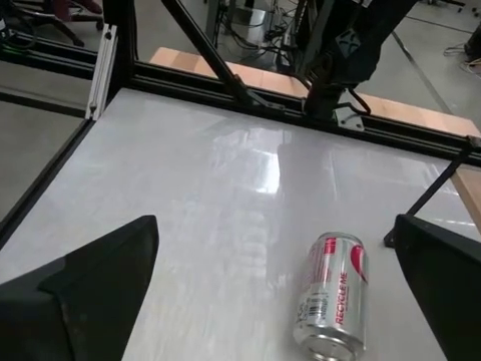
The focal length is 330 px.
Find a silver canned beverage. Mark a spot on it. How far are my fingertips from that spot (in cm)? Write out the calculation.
Where the fingertips would meet: at (277, 235), depth: about 10.9 cm
Silver canned beverage: at (329, 332), depth: about 27.8 cm
Ahead = object depth - fingertip depth = 27.8 - 10.9 = 16.9 cm
Right of the fingertips: about 6.1 cm
Down from the fingertips: about 11.3 cm
Distance = sqrt(ahead^2 + right^2 + down^2) = sqrt(16.9^2 + 6.1^2 + 11.3^2) = 21.2 cm
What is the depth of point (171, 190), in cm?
43.5
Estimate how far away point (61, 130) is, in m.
1.595
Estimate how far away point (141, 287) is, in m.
0.093
